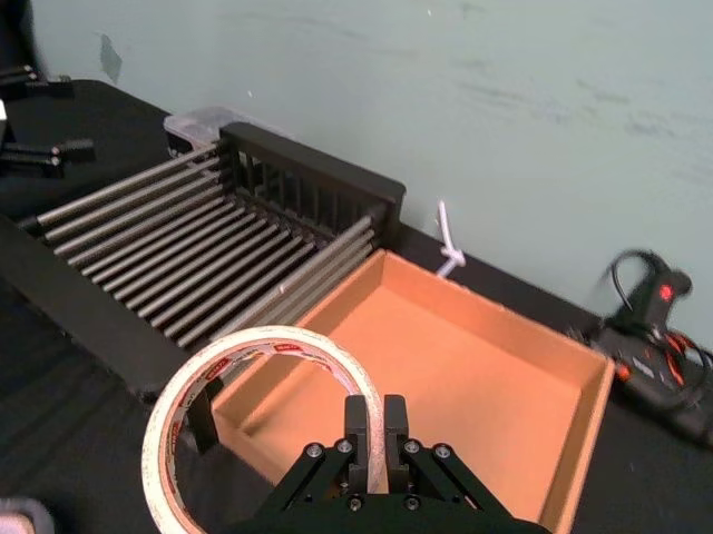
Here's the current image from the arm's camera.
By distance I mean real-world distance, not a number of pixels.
1. how far the spot at pixel (x=656, y=75) from the spot at pixel (x=201, y=236)
Answer in a sentence.
It's about 15.7 inches.
2. How far is the spot at pixel (x=198, y=39) located from the spot at pixel (x=331, y=59)? Tell me briefly.
Roughly 9.1 inches in a straight line.
3. How far is the spot at pixel (x=164, y=260) from the spot at pixel (x=632, y=115)? Tell me briefly.
Straight line: 16.0 inches.
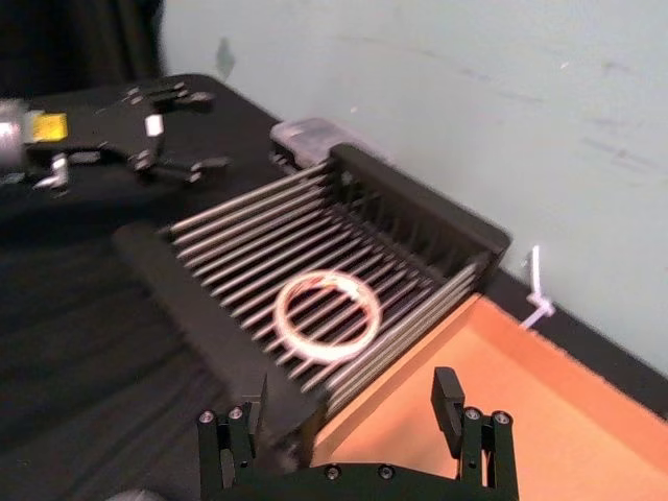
4. how far the spot at pixel (x=161, y=330) from the spot at pixel (x=119, y=403)
Answer in a sentence.
It's about 2.8 inches.
5. How far is the spot at pixel (x=601, y=67) located from the spot at pixel (x=253, y=329)? Tell me briefly.
Roughly 14.1 inches in a straight line.
6. How far is the spot at pixel (x=260, y=362) from the spot at pixel (x=405, y=254)? Tell me briefly.
Straight line: 9.1 inches.
